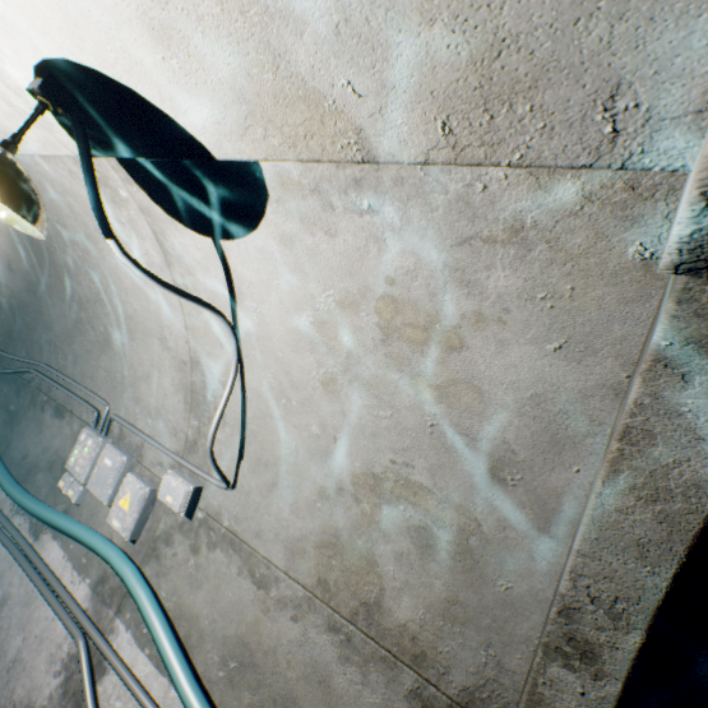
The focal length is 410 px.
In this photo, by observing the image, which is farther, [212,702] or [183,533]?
[183,533]

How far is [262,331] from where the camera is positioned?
233 centimetres

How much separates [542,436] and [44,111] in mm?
2229

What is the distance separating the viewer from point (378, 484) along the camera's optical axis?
2188mm

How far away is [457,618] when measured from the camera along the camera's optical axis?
2.02m

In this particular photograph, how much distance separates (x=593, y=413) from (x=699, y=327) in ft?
2.04

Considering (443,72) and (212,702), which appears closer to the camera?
(443,72)

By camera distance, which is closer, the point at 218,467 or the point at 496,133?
the point at 496,133

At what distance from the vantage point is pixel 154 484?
126 inches

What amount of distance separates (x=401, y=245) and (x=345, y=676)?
7.44ft

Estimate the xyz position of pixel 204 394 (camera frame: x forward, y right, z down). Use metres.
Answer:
(2.92, -1.08, 0.29)

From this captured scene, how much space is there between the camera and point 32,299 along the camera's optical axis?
4180mm

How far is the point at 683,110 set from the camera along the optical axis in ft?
2.23

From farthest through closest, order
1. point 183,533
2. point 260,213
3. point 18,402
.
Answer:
point 18,402 > point 183,533 > point 260,213

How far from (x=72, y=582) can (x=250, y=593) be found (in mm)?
1768

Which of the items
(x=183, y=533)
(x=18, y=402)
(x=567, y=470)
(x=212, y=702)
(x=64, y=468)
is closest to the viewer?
(x=567, y=470)

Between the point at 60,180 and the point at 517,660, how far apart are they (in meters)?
3.77

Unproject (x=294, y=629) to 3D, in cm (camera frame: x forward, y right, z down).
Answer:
(242, -36, 161)

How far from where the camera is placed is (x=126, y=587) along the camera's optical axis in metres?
2.88

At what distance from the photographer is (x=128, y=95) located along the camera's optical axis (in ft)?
4.29

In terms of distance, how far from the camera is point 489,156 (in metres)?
0.93

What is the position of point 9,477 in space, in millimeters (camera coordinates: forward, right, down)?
(3816, -3305, 1179)

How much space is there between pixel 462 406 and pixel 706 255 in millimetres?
1090
